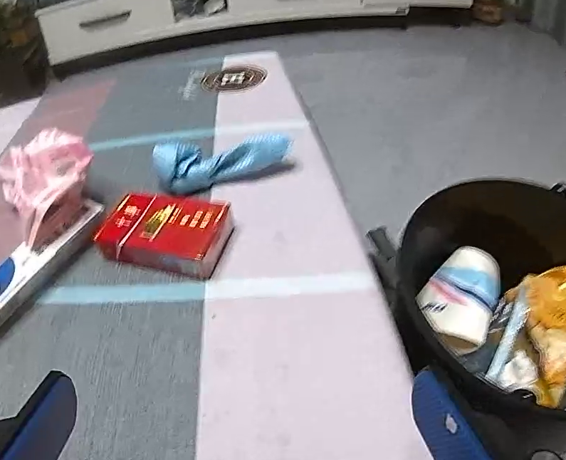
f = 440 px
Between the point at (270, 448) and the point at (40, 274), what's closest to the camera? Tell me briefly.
Looks like the point at (270, 448).

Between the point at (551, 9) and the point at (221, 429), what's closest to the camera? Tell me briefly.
Looks like the point at (221, 429).

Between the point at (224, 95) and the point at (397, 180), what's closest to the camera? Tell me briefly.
Looks like the point at (224, 95).

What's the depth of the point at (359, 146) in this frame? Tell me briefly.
Close to 1180 millimeters.

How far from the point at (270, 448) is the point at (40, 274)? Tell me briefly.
Around 208 millimeters.

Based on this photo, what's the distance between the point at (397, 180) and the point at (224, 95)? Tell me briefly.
About 657 millimeters apart.

